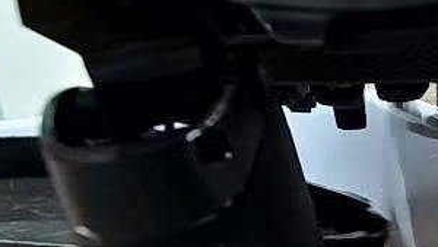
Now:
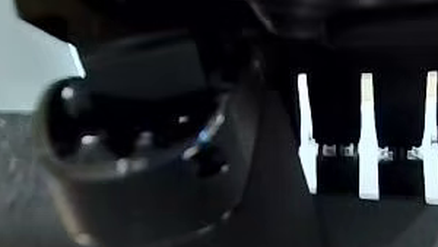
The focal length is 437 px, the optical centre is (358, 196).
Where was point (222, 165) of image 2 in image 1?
on the gripper
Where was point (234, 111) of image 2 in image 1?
on the gripper
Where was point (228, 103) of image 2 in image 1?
on the gripper
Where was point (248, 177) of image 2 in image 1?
on the gripper
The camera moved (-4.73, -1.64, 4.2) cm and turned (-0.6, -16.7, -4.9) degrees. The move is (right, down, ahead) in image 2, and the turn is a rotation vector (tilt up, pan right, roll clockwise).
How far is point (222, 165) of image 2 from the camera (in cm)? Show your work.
In image 1: it moves with the camera, so can't triangulate
Depth by eye ≈ 5.4 cm
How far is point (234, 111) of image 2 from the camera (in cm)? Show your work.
In image 1: it moves with the camera, so can't triangulate
Depth by eye ≈ 5.4 cm
